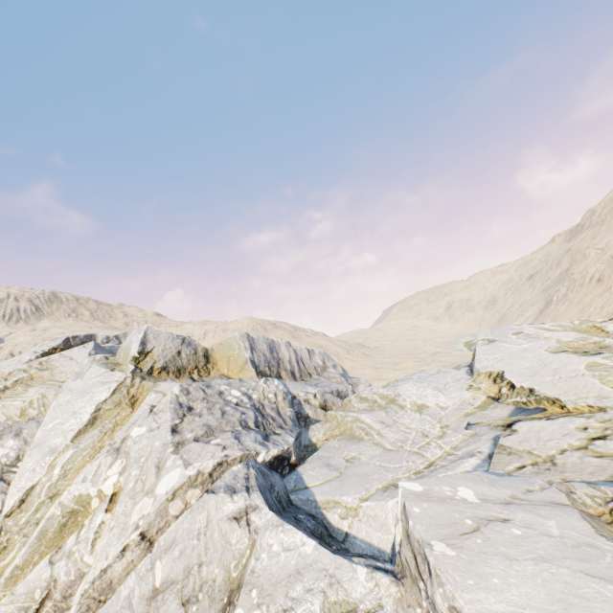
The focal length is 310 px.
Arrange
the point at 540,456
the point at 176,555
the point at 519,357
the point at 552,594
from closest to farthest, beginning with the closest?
the point at 552,594, the point at 176,555, the point at 540,456, the point at 519,357

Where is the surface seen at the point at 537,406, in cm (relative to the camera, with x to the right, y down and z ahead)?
(665, 288, 881)

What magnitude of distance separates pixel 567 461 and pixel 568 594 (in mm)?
4179

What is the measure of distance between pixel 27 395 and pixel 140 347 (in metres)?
9.61

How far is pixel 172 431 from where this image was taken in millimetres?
10188

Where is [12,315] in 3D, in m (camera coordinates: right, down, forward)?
(-70.40, 2.18, 73.50)

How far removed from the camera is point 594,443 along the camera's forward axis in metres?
6.63

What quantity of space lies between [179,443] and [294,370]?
14.8 metres

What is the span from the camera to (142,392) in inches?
695

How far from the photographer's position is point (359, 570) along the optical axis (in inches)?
194

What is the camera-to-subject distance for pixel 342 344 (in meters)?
74.0

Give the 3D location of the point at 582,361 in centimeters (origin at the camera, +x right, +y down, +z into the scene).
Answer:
(806, 161, 894)

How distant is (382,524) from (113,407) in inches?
627

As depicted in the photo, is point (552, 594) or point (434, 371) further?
point (434, 371)

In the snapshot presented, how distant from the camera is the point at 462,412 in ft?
34.4

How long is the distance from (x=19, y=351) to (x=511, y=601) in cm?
6881

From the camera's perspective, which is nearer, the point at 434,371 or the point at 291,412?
the point at 291,412

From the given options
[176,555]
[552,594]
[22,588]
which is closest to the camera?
[552,594]

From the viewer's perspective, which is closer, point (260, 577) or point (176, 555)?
point (260, 577)

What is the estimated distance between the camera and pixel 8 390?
2183 centimetres

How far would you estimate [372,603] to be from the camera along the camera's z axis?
14.8 ft

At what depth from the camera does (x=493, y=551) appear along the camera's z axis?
3.96m

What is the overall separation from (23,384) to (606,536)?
3105cm
